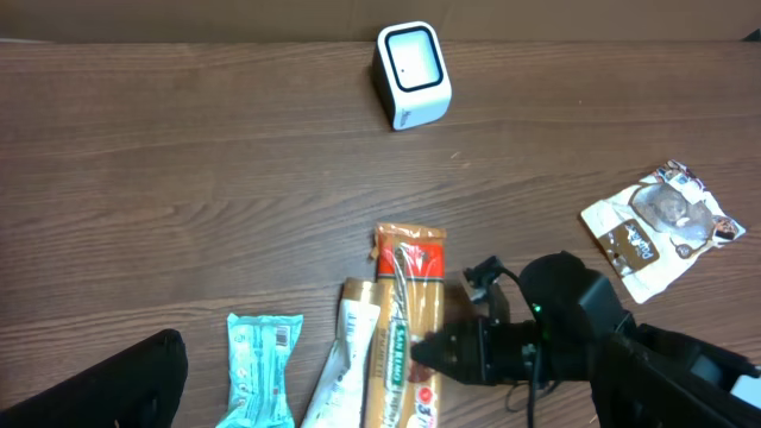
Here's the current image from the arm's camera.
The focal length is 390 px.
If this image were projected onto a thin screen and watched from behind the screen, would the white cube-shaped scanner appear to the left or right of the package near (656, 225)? Right
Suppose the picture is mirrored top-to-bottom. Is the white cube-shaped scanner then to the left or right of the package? Left
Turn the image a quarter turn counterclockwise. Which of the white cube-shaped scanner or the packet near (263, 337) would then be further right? The packet
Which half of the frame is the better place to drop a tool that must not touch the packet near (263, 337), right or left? Right
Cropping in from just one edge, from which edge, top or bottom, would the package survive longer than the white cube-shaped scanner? Top
